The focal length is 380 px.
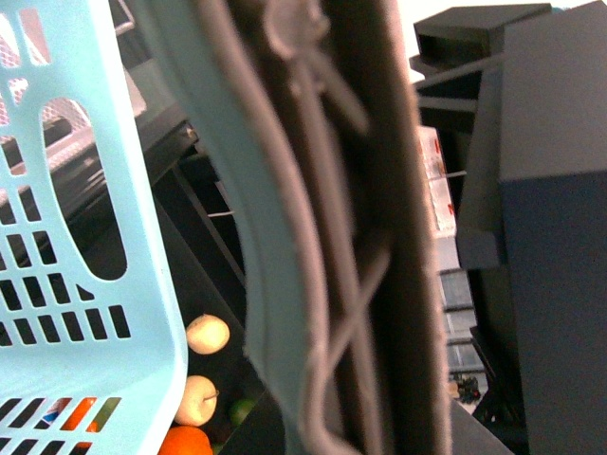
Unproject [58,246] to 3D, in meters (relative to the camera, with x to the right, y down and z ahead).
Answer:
(-0.143, 0.009, 0.218)

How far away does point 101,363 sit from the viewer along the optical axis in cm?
23.9

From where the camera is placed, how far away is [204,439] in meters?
0.646

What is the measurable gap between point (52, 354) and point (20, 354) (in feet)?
0.077

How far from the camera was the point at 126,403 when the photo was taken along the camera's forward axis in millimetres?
219

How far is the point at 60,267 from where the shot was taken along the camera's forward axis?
223 mm

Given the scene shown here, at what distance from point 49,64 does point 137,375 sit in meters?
0.177

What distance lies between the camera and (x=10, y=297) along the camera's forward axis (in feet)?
0.793

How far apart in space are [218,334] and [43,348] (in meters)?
0.519

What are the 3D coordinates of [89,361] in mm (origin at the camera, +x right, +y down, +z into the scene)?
(-137, 83, 241)

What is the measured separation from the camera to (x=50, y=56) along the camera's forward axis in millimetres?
174

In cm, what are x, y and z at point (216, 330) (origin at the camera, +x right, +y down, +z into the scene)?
(-17.2, 19.5, 74.8)

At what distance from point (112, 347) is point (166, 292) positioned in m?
0.062

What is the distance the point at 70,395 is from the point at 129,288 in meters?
0.078

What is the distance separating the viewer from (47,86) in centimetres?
18.1

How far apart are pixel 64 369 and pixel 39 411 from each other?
0.026 m

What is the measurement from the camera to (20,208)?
8.29 inches

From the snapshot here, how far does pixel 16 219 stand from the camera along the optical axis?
217 mm
